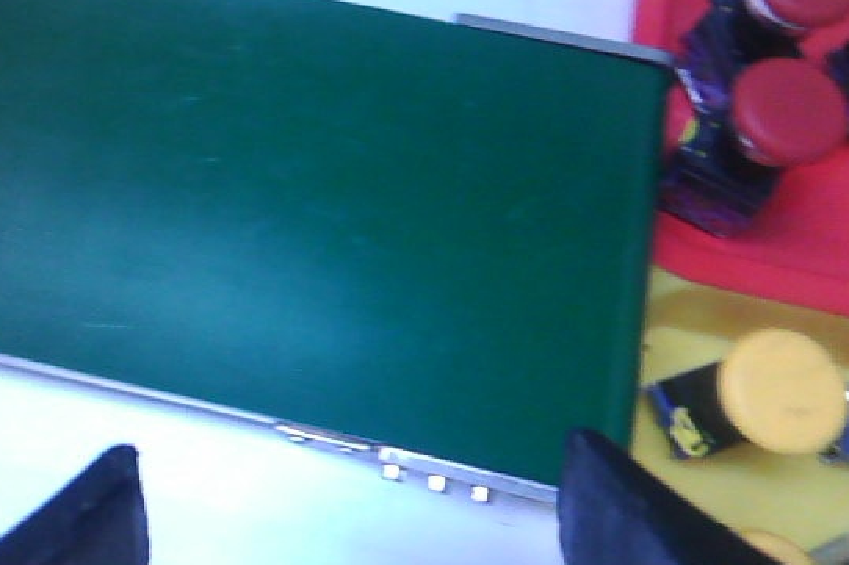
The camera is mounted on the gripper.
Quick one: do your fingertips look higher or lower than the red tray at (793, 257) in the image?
lower

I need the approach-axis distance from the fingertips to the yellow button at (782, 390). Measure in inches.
roughly 4.4 in

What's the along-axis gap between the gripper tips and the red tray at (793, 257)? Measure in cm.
roughly 20.8 cm

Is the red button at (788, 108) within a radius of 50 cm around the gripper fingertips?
yes

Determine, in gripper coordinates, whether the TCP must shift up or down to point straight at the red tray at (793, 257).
down

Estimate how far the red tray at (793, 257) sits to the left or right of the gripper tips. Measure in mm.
179 mm right

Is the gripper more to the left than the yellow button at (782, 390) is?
yes

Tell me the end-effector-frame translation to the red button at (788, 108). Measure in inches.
5.6 in right, 1.4 in up and 6.5 in forward

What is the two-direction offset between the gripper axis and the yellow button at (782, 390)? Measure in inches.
5.0 in right and 1.6 in down

